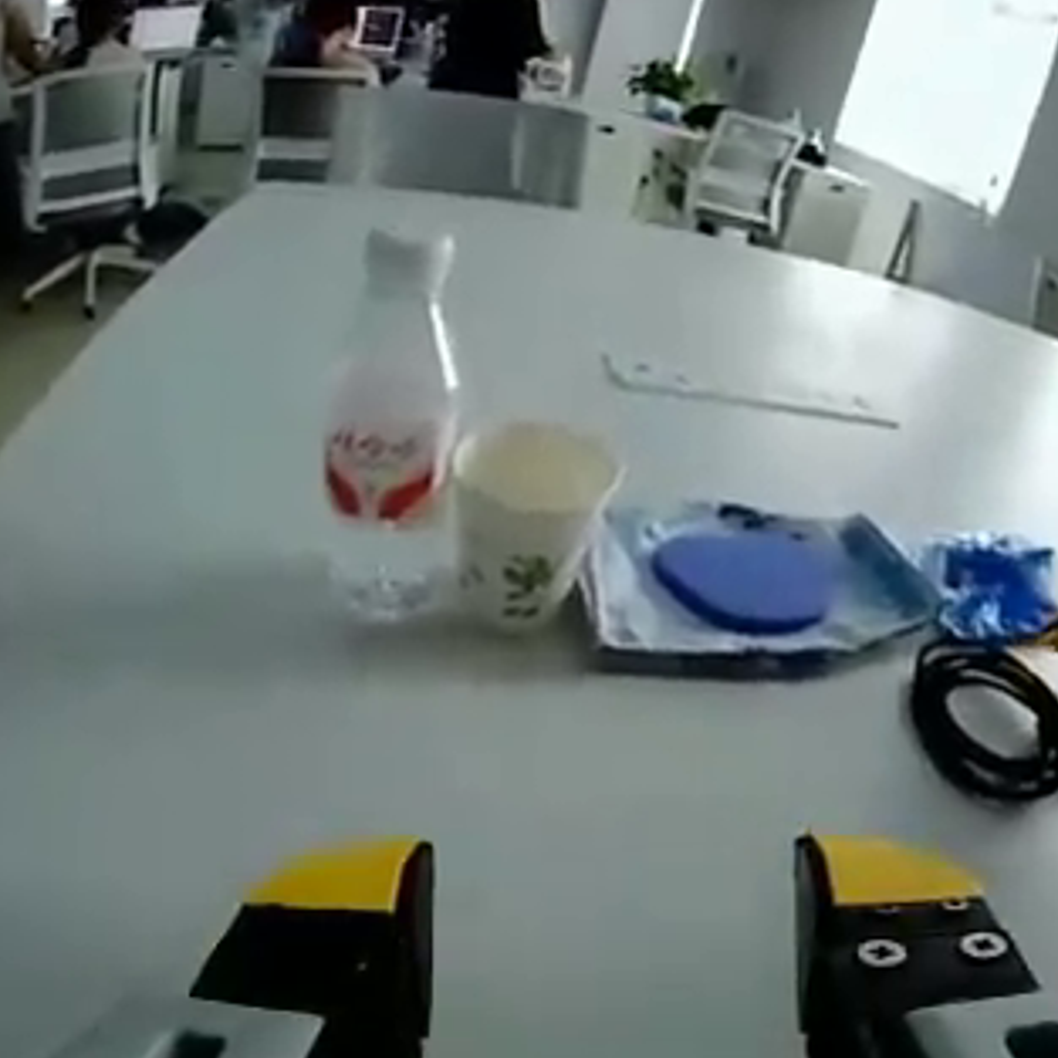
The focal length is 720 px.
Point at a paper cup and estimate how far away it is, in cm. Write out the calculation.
Pixel: (532, 485)
Edge pixels: (537, 424), (537, 627)
Size in pixels = 627 − 424 = 203 px
True size ≈ 9.2 cm
Depth = focal length × true size ÷ size in pixels = 720 × 9.2 ÷ 203 = 32.6 cm
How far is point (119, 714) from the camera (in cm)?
23.4
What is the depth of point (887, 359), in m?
0.80
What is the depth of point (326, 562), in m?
0.33
